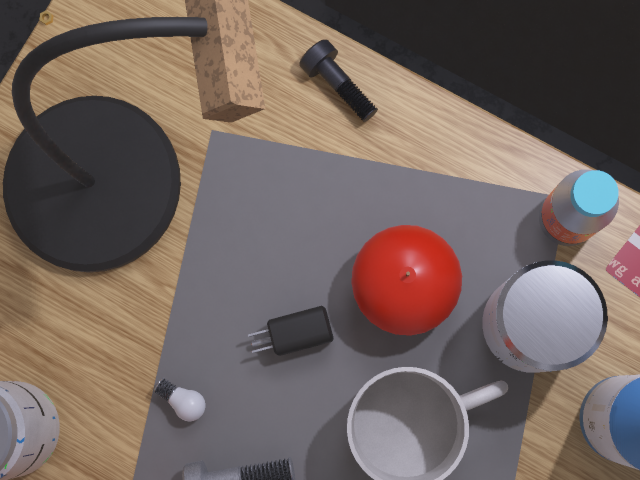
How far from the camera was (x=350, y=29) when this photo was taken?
5.988 feet

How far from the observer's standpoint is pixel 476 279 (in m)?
0.829

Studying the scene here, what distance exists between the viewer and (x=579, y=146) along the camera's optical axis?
5.825 feet

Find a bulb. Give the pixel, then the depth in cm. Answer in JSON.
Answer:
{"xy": [181, 400], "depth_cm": 80.8}

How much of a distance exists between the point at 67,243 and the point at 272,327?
0.176m

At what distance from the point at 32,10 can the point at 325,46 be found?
46.18 inches

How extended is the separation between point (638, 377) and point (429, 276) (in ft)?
0.513

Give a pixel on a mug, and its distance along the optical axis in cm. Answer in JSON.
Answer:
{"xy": [412, 424], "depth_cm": 81.3}

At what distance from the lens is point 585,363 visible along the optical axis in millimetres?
817

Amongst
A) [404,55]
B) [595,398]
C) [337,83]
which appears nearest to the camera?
[595,398]

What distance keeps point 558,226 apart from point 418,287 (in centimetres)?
11.4

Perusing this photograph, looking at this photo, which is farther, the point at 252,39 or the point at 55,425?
the point at 55,425

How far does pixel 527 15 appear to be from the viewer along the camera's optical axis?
1.406m

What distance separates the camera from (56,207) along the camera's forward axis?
839 millimetres

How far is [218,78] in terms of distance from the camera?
0.541 m

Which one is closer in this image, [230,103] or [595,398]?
[230,103]

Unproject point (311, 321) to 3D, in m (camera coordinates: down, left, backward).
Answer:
(0.061, 0.006, -0.803)

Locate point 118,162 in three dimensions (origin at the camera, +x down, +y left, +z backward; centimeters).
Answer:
(-6.1, 15.8, -84.1)

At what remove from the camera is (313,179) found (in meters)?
0.847
